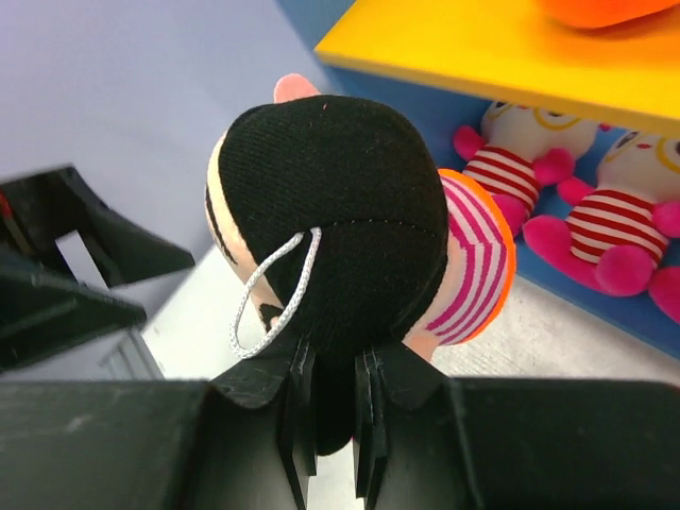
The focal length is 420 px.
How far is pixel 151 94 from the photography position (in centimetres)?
58.5

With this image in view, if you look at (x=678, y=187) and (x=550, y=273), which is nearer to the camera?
(x=678, y=187)

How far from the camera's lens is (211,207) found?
0.12m

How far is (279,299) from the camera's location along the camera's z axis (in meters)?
0.11

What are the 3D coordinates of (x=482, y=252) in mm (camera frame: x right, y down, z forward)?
(48, 0, 138)

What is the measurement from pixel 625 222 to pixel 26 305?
42.3cm

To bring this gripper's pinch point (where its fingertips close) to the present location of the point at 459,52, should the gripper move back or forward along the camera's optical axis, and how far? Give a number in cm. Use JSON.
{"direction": "forward", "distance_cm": 8.8}

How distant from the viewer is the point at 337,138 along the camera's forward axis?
110 mm

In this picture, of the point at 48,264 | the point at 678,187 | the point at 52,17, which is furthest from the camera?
the point at 52,17

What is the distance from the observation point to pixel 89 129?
0.56 metres

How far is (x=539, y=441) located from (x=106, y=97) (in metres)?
0.65

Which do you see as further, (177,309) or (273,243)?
(177,309)

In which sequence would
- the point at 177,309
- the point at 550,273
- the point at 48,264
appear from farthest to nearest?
the point at 177,309
the point at 550,273
the point at 48,264

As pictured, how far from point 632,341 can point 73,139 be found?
67.7 centimetres

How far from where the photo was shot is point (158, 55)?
1.872 feet

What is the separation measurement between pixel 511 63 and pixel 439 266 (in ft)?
0.51

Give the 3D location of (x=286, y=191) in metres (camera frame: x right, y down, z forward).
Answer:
(-0.013, -0.016, 0.106)

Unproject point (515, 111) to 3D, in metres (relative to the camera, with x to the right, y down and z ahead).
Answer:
(0.181, -0.145, 0.422)

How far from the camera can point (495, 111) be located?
1.485ft

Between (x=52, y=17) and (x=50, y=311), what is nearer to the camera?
(x=50, y=311)

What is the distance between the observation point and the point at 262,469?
5.5cm

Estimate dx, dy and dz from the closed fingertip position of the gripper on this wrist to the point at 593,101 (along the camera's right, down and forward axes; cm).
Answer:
(11.4, -8.5, 3.1)

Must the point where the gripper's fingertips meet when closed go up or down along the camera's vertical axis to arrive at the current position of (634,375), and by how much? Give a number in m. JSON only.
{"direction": "down", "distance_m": 0.085}

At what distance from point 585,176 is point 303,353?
0.41 metres

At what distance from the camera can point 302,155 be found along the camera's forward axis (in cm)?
10.8

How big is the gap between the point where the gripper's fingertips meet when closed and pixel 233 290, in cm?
53.2

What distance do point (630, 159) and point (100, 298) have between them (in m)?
0.41
